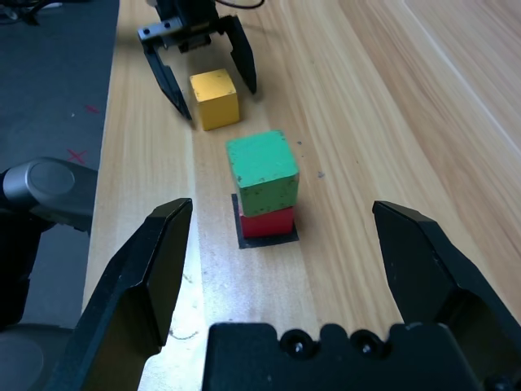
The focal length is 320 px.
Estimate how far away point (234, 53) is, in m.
0.341
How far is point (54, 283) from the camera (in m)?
1.030
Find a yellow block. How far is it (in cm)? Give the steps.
Location: (214, 89)
Edges: (209, 72), (223, 126)
Size in pixels = sqrt((223 - 209)**2 + (126 - 72)**2) = 56 px
Physical size ~ 5.5 cm
Distance = focal length * physical size / size in pixels = 320 * 5.5 / 56 = 31.4 cm
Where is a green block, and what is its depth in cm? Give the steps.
Location: (264, 169)
Edges: (255, 134), (275, 209)
Size in pixels = sqrt((275 - 255)**2 + (209 - 134)**2) = 78 px
Physical size ~ 5.5 cm
Distance = focal length * physical size / size in pixels = 320 * 5.5 / 78 = 22.6 cm
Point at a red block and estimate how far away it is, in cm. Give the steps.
Location: (273, 223)
Edges: (241, 224), (293, 221)
Size in pixels = sqrt((293 - 241)**2 + (224 - 221)**2) = 52 px
Physical size ~ 4.1 cm
Distance = focal length * physical size / size in pixels = 320 * 4.1 / 52 = 25.2 cm
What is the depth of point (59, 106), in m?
1.463
